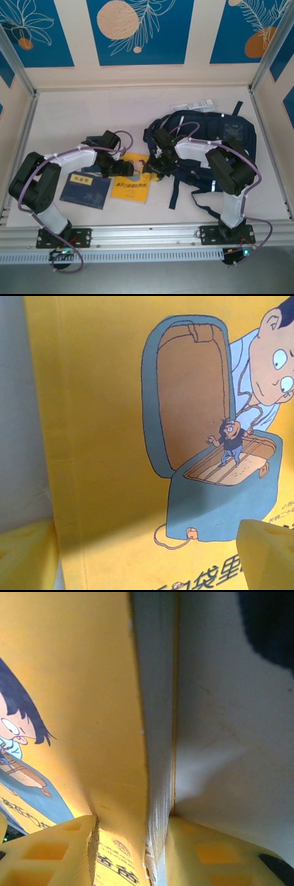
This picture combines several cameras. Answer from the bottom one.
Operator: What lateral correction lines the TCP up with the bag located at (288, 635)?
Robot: Right 2.3 centimeters
